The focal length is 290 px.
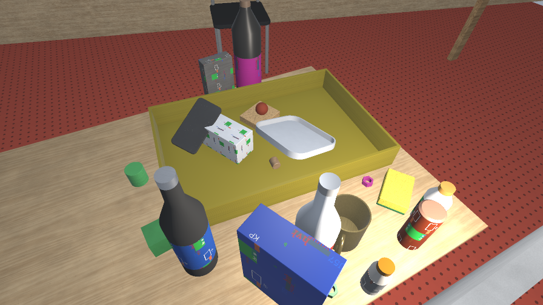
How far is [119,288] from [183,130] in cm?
39.2

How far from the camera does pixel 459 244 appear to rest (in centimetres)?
66.0

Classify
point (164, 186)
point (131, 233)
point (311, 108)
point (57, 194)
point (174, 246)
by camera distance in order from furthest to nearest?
point (311, 108)
point (57, 194)
point (131, 233)
point (174, 246)
point (164, 186)

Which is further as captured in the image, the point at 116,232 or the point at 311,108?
the point at 311,108

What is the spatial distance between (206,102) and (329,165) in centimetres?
38.5

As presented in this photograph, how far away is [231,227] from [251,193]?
0.100 m

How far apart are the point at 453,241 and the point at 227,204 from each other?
526 mm

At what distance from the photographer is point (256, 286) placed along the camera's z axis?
58.4cm

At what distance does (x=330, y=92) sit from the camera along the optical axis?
100.7 centimetres

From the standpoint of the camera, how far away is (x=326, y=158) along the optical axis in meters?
0.819

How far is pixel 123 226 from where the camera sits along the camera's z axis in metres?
0.671

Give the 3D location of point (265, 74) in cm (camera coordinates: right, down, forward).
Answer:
(-5.6, -69.4, 253.6)

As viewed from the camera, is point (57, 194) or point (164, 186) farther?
point (57, 194)

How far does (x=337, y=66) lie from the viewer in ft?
8.679

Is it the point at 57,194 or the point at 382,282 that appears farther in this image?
the point at 57,194

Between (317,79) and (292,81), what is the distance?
0.102 meters

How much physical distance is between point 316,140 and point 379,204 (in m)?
0.243

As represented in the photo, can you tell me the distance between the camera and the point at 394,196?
0.704 metres

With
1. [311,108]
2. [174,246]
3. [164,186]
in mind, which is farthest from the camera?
[311,108]

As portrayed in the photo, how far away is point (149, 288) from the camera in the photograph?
0.581 m

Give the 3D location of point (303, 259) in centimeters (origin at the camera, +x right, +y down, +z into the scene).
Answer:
(4.7, 15.6, 41.5)

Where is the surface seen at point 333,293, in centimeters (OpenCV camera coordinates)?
(12.2, 28.1, 56.9)

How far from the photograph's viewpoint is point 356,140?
0.870 metres
